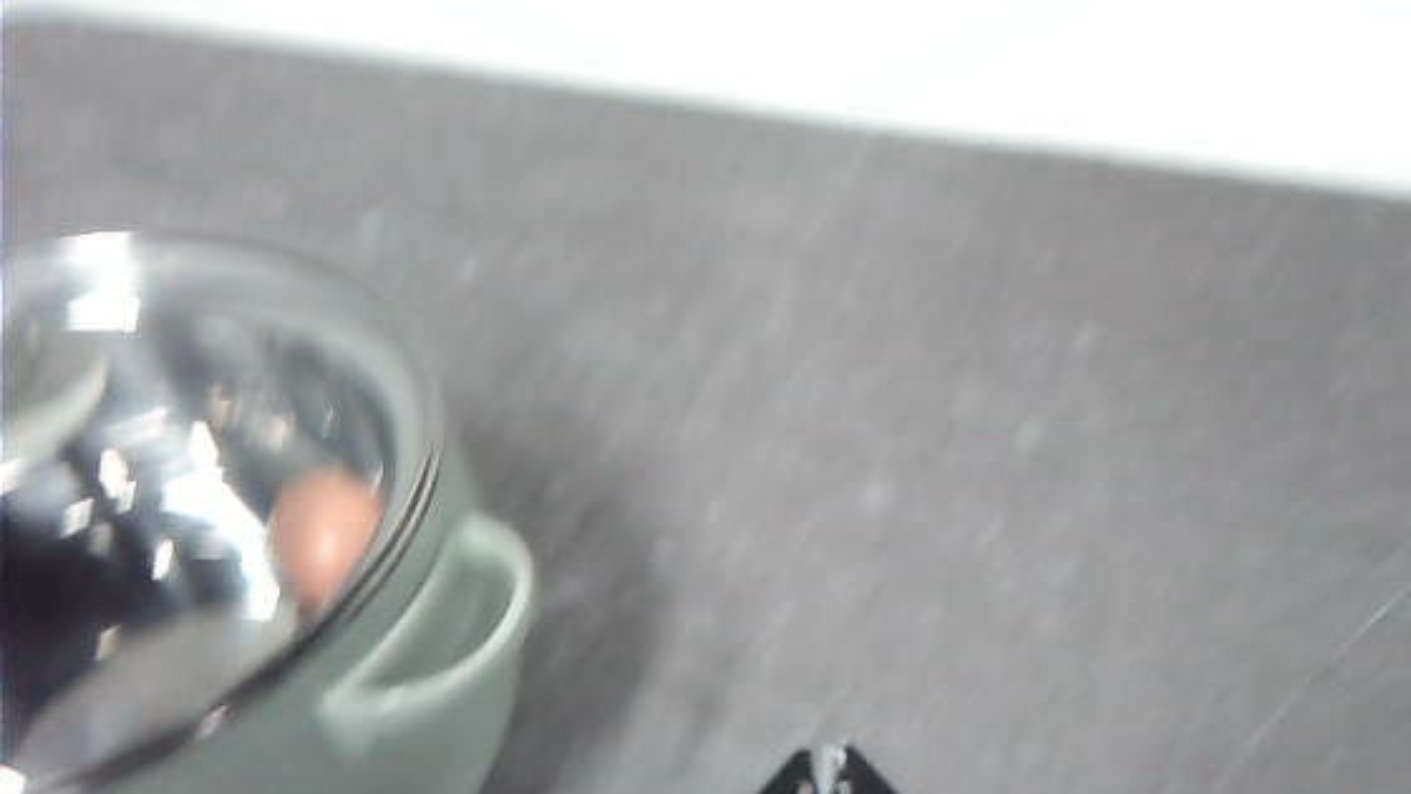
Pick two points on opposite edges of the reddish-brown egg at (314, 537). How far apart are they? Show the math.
Actual size: about 4.6 cm
Endpoints: (289, 589), (347, 474)
Size in the image = sqrt((347 - 289)^2 + (589 - 474)^2) = 129 px
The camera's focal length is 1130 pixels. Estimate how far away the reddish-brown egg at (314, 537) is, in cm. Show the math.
Depth = focal length * actual size / size in the image = 1130 * 4.6 / 129 = 40.3 cm
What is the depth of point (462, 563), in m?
0.34
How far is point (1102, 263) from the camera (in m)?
0.65
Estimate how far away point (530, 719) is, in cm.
44.2
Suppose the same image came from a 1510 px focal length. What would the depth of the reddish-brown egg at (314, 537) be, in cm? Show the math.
Depth = focal length * actual size / size in the image = 1510 * 4.6 / 129 = 53.8 cm
